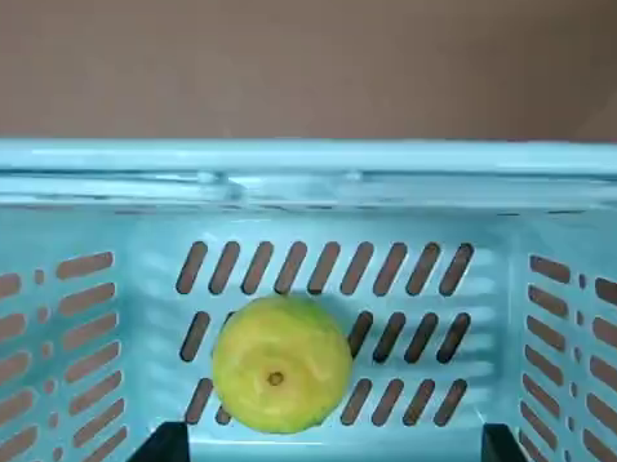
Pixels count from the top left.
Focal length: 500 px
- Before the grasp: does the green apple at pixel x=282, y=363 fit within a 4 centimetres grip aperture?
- no
